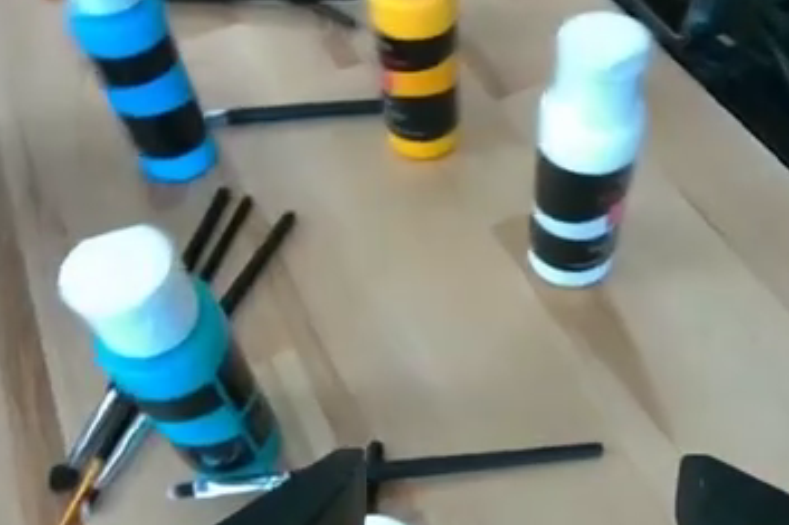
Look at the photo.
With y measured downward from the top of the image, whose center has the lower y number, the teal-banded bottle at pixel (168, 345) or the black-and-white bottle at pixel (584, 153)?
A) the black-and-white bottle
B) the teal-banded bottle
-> A
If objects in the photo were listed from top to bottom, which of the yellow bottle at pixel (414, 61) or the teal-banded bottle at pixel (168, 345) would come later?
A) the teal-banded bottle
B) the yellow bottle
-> A
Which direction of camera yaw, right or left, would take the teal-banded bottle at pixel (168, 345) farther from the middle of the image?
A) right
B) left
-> A
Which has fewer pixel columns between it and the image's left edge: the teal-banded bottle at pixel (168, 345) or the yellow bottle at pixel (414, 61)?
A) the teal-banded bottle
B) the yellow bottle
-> A
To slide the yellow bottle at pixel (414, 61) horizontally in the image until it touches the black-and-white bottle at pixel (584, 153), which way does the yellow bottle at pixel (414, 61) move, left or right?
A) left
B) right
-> B
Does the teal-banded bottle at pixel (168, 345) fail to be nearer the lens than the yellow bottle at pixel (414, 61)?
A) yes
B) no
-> B
